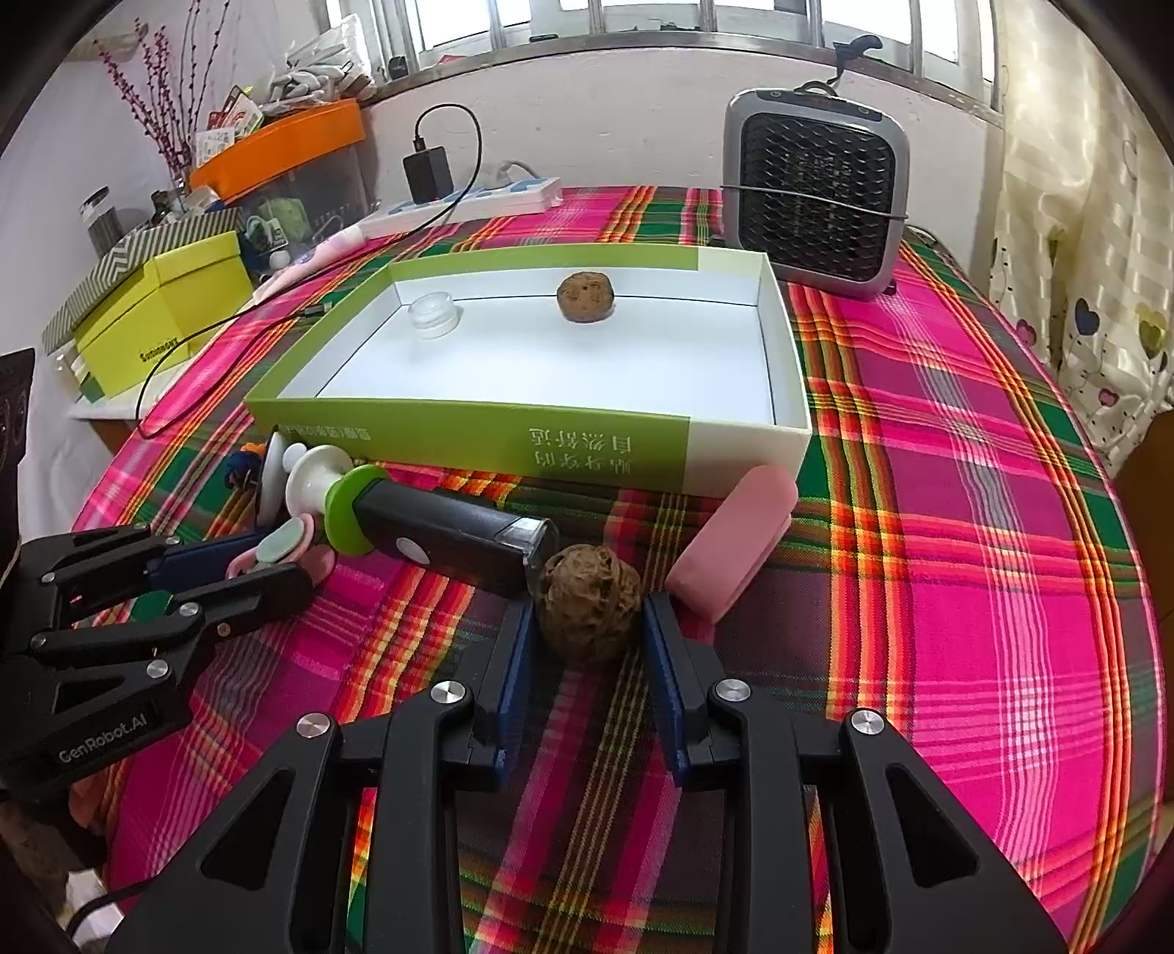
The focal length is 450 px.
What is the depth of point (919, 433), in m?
0.160
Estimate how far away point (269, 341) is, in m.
0.301
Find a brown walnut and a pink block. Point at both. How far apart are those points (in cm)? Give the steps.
Brown walnut: pixel (588, 606), depth ≈ 10.7 cm
Pink block: pixel (734, 551), depth ≈ 11.4 cm
Gap in the image plane ≈ 4.1 cm
Depth gap = 11.4 - 10.7 = 0.7 cm
Straight-line distance = √(gap in the image plane² + depth gap²) = √(4.1² + 0.7²) = 4.2 cm
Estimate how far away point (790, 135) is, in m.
0.175
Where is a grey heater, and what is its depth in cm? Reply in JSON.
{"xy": [815, 191], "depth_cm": 19.3}
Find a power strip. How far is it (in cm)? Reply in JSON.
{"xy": [470, 202], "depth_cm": 40.2}
